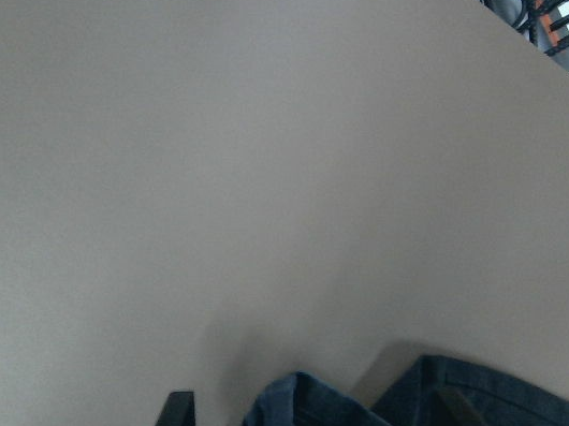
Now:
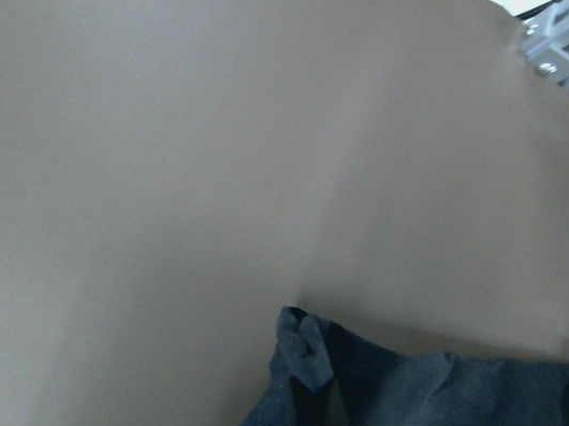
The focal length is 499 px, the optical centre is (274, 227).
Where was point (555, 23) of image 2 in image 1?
out of view
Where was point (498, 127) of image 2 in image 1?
out of view
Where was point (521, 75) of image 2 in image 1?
out of view
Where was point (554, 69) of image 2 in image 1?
out of view
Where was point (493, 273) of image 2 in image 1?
out of view
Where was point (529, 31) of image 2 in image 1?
out of view
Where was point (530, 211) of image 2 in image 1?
out of view
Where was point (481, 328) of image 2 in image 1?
out of view
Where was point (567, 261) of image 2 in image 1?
out of view
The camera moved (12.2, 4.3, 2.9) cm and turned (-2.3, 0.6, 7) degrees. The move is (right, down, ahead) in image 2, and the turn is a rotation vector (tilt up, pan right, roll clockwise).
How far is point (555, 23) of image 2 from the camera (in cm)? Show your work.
Match in image 1: out of view, so can't triangulate
Estimated depth ≈ 30.5 cm
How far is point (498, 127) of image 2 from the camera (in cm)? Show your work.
Match in image 1: out of view, so can't triangulate
Estimated depth ≈ 30.8 cm
